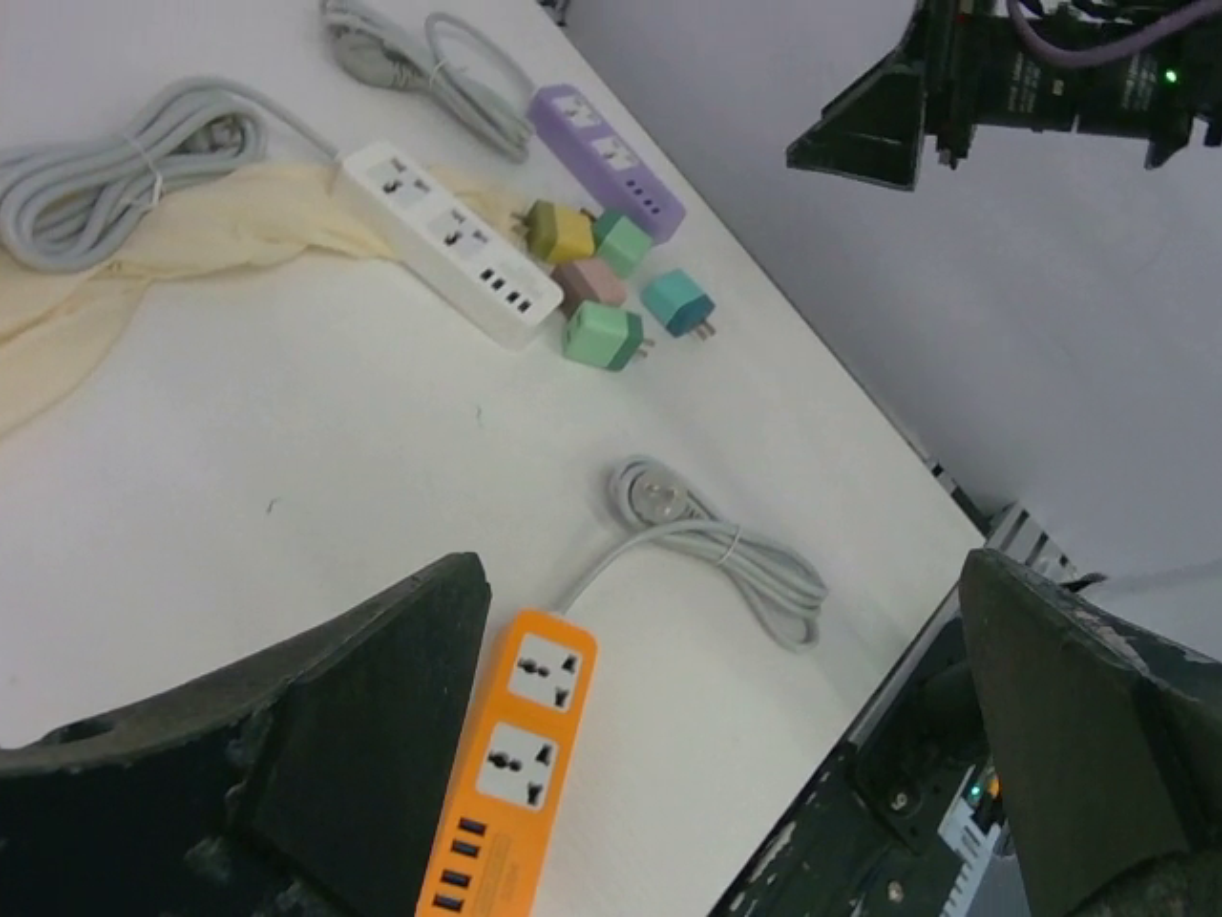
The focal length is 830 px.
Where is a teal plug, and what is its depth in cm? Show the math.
Location: (676, 300)
Edges: (654, 279), (710, 335)
Size in the image = √((710 − 654)² + (335 − 279)²) = 79 px
Physical size ≈ 6.3 cm
Depth = focal length × physical size / size in the image = 830 × 6.3 / 79 = 66.2 cm
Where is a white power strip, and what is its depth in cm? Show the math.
Location: (474, 268)
Edges: (346, 157), (538, 323)
Size in the image = √((538 − 346)² + (323 − 157)²) = 254 px
Physical size ≈ 15.7 cm
Depth = focal length × physical size / size in the image = 830 × 15.7 / 254 = 51.3 cm
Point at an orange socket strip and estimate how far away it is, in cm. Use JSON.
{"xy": [508, 774], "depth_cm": 38.4}
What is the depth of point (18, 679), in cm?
32.6
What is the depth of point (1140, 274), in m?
0.69
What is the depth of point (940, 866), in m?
0.53
